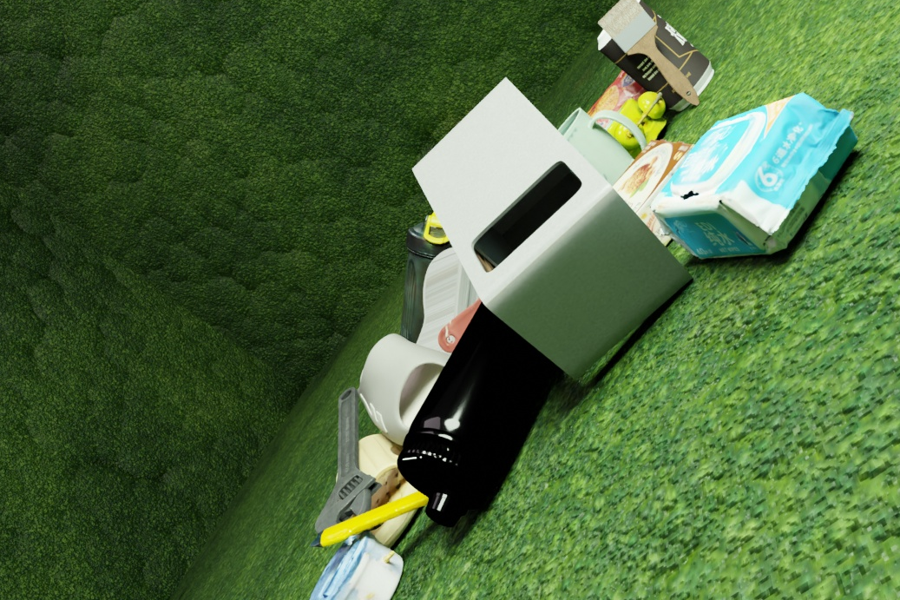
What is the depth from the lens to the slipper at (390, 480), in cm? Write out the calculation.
Edges: (374, 433), (394, 543)
Real size across the line of sight: about 12.4 cm
Size in pixels = sqrt((394 - 374)^2 + (543 - 433)^2) = 112 px
Focal length: about 800 px
Depth = focal length * real size / size in pixels = 800 * 12.4 / 112 = 88.6 cm
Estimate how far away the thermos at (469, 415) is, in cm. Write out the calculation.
Edges: (526, 341), (427, 515)
Real size across the line of sight: about 17.0 cm
Size in pixels = sqrt((526 - 427)^2 + (515 - 341)^2) = 200 px
Depth = focal length * real size / size in pixels = 800 * 17.0 / 200 = 68.0 cm
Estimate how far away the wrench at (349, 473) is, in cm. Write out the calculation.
Edges: (350, 388), (322, 532)
Real size across the line of sight: about 15.6 cm
Size in pixels = sqrt((350 - 322)^2 + (532 - 388)^2) = 147 px
Depth = focal length * real size / size in pixels = 800 * 15.6 / 147 = 84.9 cm
